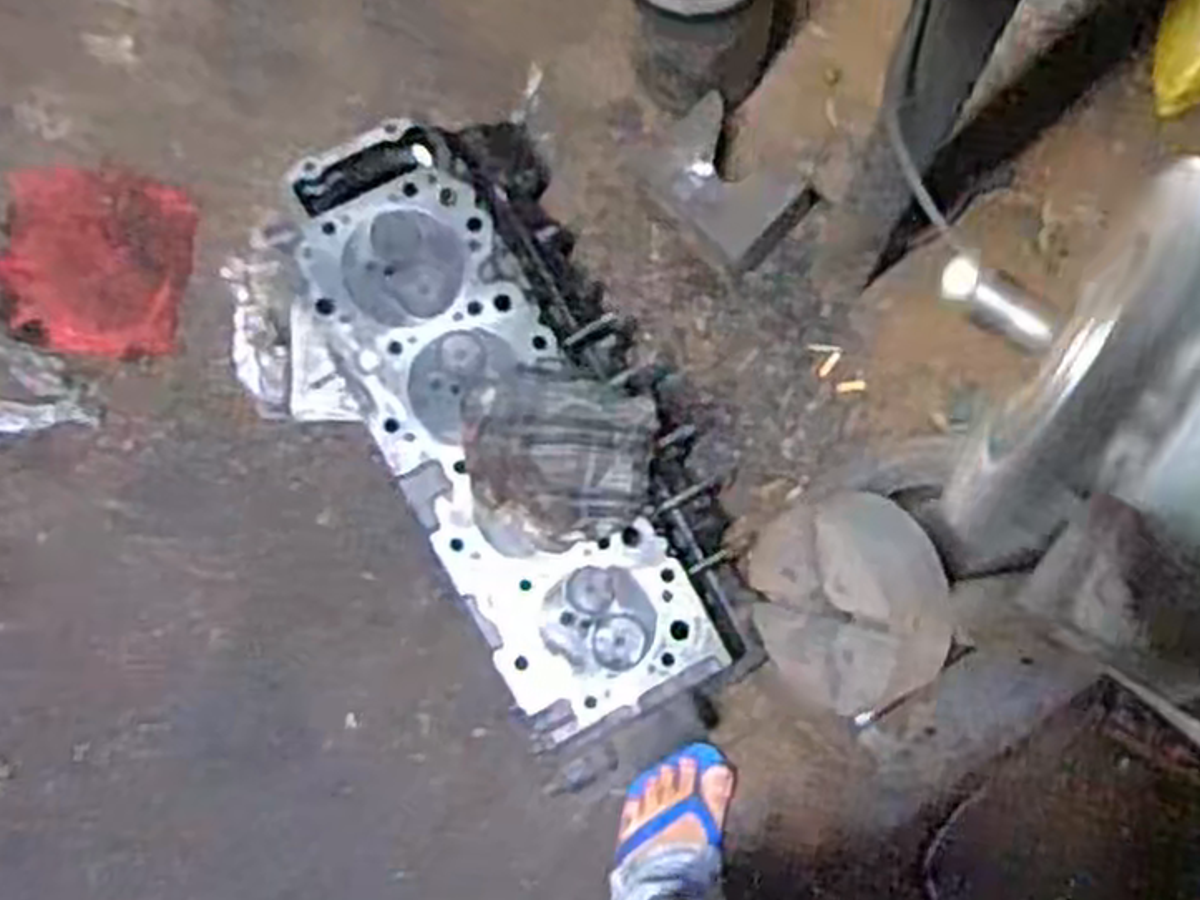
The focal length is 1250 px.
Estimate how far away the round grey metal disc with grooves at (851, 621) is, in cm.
116.0
